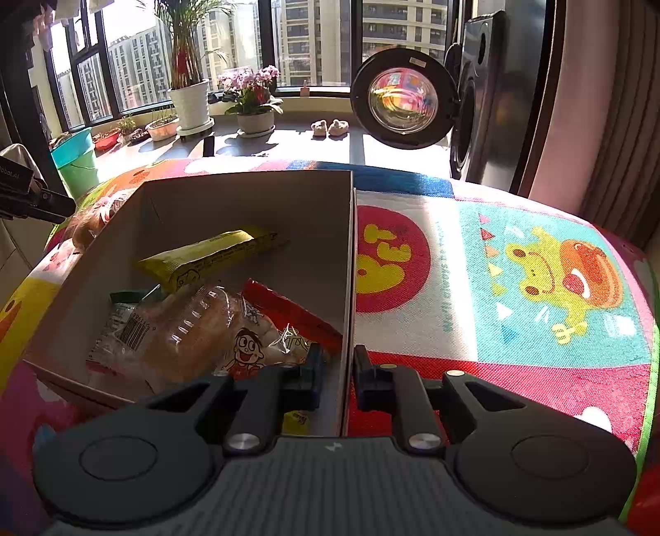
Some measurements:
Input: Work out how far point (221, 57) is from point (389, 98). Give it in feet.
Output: approx. 5.2 ft
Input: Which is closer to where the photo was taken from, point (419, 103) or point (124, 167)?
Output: point (419, 103)
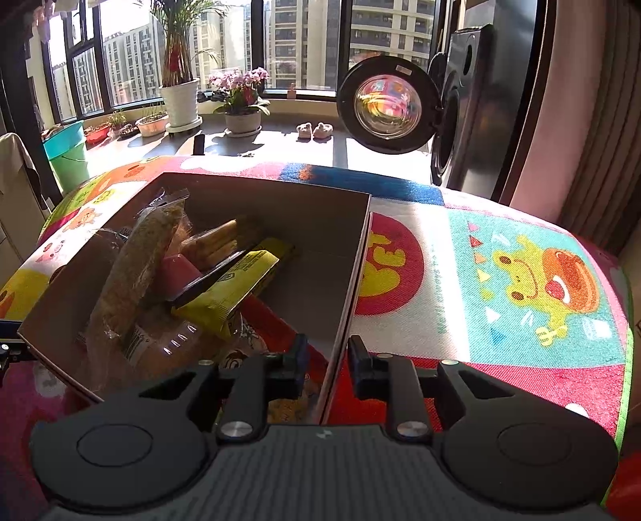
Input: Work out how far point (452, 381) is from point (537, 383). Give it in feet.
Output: approx. 0.6 ft
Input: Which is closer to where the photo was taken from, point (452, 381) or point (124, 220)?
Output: point (452, 381)
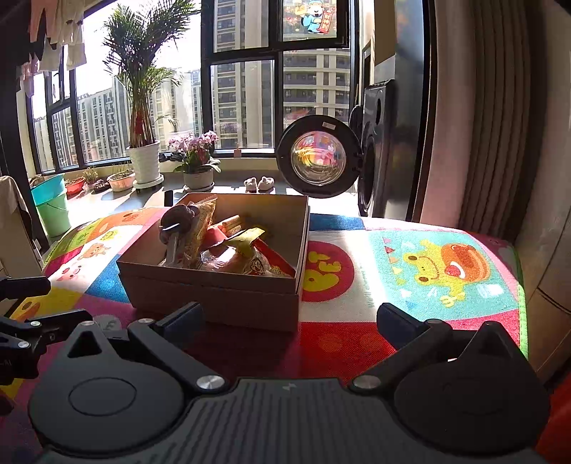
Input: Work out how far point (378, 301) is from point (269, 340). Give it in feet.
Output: approx. 0.4 ft
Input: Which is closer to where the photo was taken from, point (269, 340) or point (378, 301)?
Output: point (269, 340)
